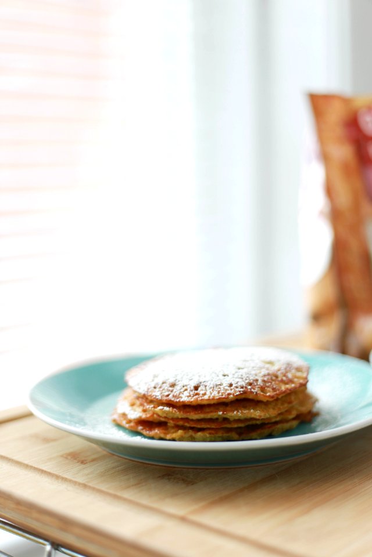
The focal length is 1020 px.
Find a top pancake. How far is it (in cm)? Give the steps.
Location: (218, 375)
Opposite edges: (128, 380), (307, 371)
Apparent size = √((307 - 128)² + (380 - 371)²) = 179 px
Actual size ≈ 11.3 cm
Depth = focal length × actual size / apparent size = 1020 × 11.3 / 179 = 64.4 cm
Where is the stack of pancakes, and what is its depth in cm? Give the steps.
Location: (217, 395)
Opposite edges: (117, 402), (306, 389)
Apparent size = √((306 - 117)² + (402 - 389)²) = 189 px
Actual size ≈ 11.6 cm
Depth = focal length × actual size / apparent size = 1020 × 11.6 / 189 = 62.6 cm
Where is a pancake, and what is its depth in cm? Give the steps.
Location: (207, 433)
Opposite edges: (113, 419), (310, 419)
Apparent size = 310 - 113 = 197 px
Actual size ≈ 11.9 cm
Depth = focal length × actual size / apparent size = 1020 × 11.9 / 197 = 61.6 cm
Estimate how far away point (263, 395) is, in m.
0.611
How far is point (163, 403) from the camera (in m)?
0.622
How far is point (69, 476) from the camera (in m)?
0.623
